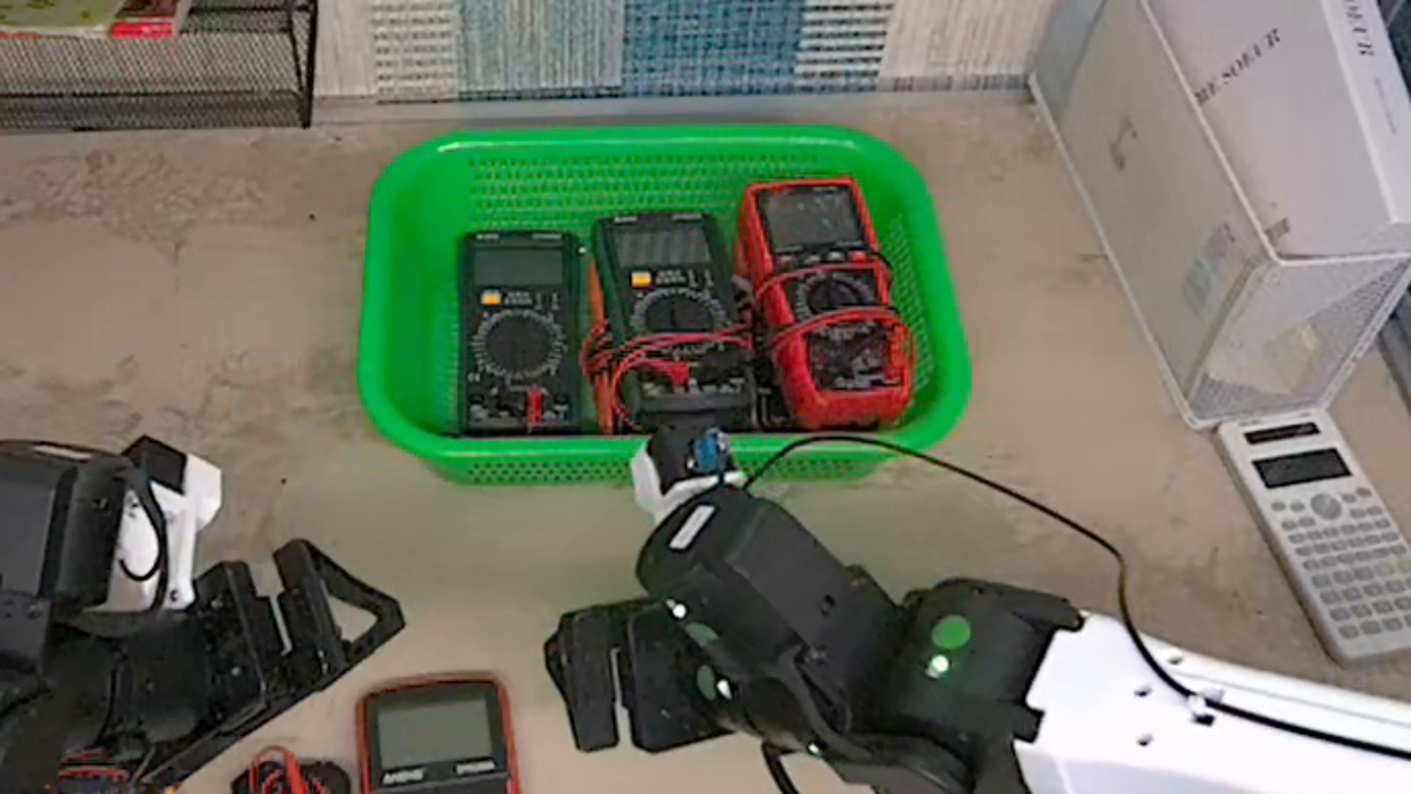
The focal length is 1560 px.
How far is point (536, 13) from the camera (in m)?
1.213
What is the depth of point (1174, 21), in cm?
107.7
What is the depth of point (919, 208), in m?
1.039
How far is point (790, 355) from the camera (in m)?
0.965
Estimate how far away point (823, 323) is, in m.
0.971
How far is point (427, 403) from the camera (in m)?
1.046
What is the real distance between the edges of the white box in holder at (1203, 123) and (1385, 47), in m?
0.117
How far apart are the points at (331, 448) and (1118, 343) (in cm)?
55.1
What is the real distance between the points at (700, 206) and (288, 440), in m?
0.320
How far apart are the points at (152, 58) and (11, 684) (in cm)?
72.9
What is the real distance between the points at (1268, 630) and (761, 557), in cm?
50.6
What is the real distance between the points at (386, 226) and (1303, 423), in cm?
62.6
